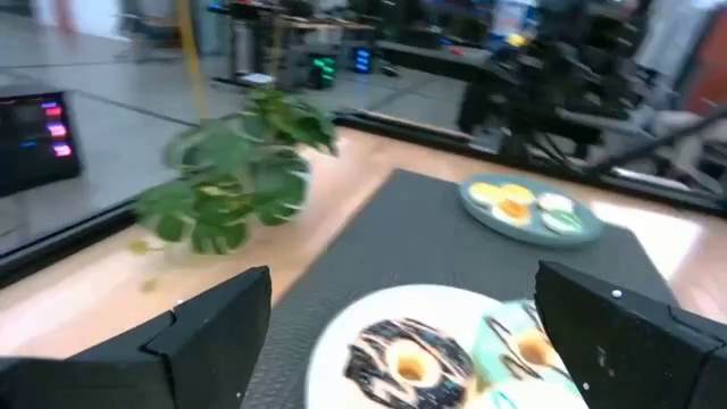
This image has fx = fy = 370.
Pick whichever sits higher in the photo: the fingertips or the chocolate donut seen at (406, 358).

the fingertips

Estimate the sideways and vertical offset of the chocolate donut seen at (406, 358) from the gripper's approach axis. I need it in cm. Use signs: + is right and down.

[1.4, 11.2]

